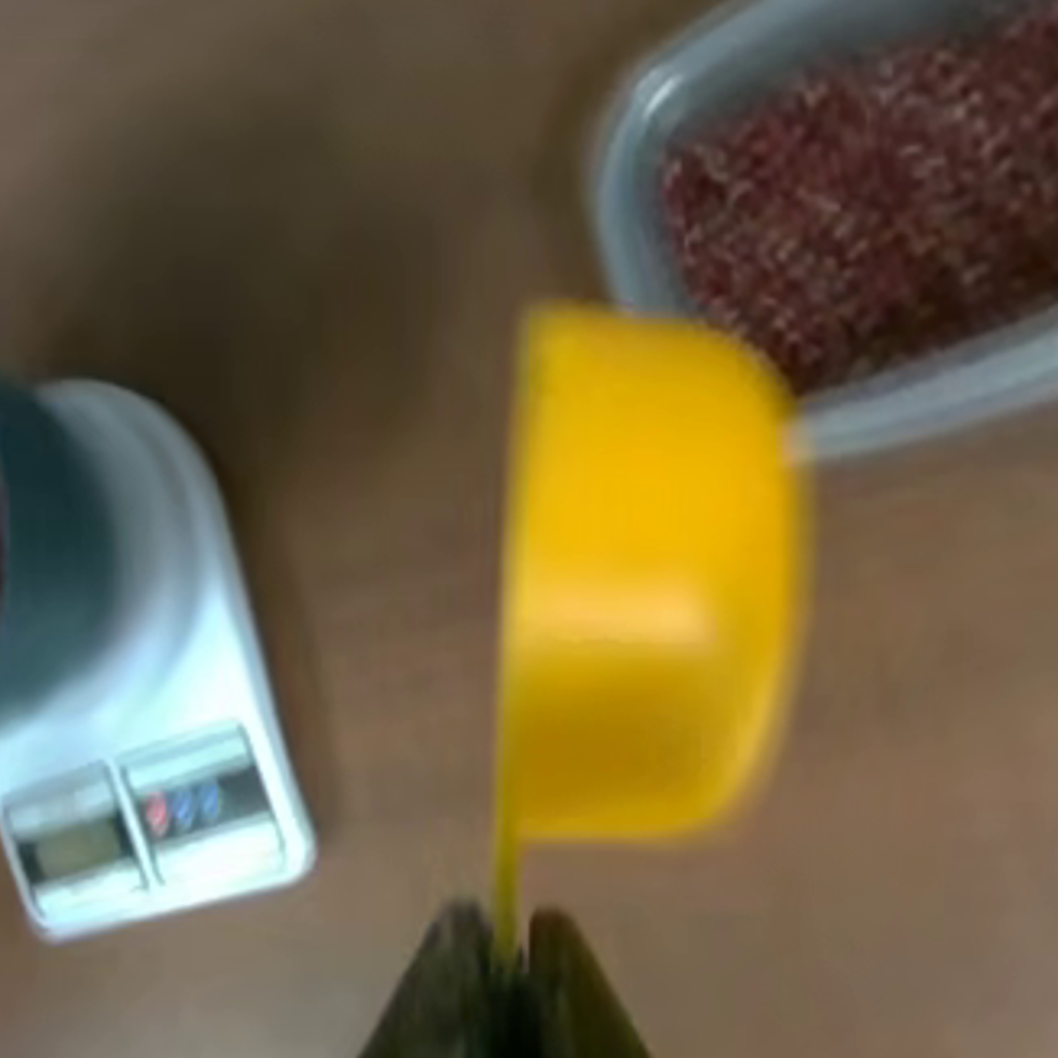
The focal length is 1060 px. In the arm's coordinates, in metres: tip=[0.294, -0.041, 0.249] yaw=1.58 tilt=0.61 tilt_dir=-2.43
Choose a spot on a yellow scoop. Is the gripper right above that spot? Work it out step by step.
Yellow scoop: at (653, 511)
Where the gripper would land: (861, 697)
Offset right in the picture ≈ 0.008 m (measured parallel to the ground, though from here the point appears left of the landing spot)
Offset up in the picture ≈ 0.041 m
Picture right, in the arm's axes = (cos(yaw), sin(yaw)) = (cos(1.58), sin(1.58)) = (-0.009, 1.000)
Picture up, in the arm's axes = (-sin(yaw), cos(yaw)) = (-1.000, -0.009)
Move = offset right · picture right + offset up · picture up = 0.008 · (-0.009, 1.000) + 0.041 · (-1.000, -0.009) = (-0.041, 0.008) m
Goal = tip + move = (0.294, -0.041) + (-0.041, 0.008) = (0.253, -0.033) m
Distance to move = √((-0.041)² + 0.008²) = 0.042 m
Lined up (within 0.02 m)? 0.042 ≥ 0.02, so no
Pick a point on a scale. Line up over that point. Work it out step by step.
Scale: at (144, 787)
Where the gripper would land: (861, 697)
Offset right in the picture ≈ -0.277 m
Offset up in the picture ≈ -0.047 m
Picture right, in the arm's axes = (cos(yaw), sin(yaw)) = (cos(1.58), sin(1.58)) = (-0.009, 1.000)
Picture up, in the arm's axes = (-sin(yaw), cos(yaw)) = (-1.000, -0.009)
Move = offset right · picture right + offset up · picture up = -0.277 · (-0.009, 1.000) + (-0.047) · (-1.000, -0.009) = (0.049, -0.277) m
Goal = tip + move = (0.294, -0.041) + (0.049, -0.277) = (0.343, -0.318) m
Distance to move = √(0.049² + (-0.277)²) = 0.281 m
Lined up before moving (within 0.02 m)? 0.281 ≥ 0.02, so no
